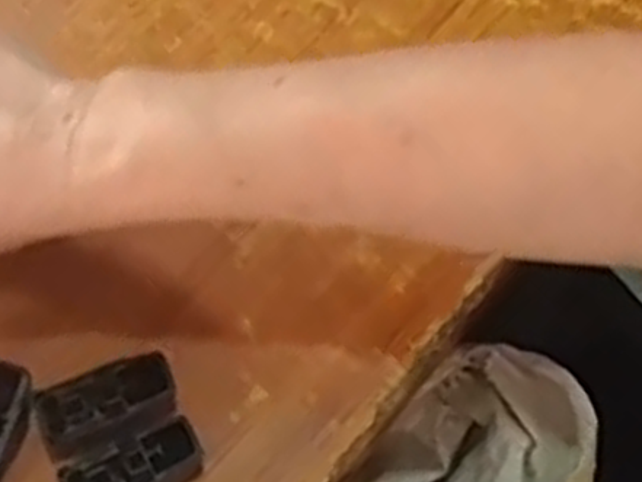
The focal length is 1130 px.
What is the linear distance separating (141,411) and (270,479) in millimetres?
54

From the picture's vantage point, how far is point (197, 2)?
0.511m

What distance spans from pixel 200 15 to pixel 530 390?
22.0 centimetres

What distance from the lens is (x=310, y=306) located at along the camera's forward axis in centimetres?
44.6

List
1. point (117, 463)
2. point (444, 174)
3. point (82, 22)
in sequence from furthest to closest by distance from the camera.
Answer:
point (82, 22) > point (117, 463) > point (444, 174)

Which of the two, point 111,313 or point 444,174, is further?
point 111,313

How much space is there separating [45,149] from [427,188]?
121 millimetres

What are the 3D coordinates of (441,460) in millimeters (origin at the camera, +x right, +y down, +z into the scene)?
(56, 101, 520)

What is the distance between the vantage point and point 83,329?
1.424 feet

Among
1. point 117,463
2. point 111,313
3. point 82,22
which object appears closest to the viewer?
point 117,463

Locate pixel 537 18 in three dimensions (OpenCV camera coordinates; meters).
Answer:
(0.097, -0.100, 0.513)

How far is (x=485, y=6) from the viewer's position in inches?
20.23

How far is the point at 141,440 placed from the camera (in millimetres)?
397

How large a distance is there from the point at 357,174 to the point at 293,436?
12.2cm

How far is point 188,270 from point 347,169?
0.126m

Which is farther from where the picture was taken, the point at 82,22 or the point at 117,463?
the point at 82,22

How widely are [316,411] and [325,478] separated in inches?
1.00

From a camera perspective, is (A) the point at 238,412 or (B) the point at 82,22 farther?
(B) the point at 82,22

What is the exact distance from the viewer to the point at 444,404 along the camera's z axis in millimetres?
524

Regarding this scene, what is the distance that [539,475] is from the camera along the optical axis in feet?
1.541

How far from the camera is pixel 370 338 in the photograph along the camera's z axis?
1.449 ft

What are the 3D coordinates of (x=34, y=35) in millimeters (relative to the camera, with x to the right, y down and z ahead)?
(-126, -90, 493)

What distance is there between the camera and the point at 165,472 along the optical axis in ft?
1.297
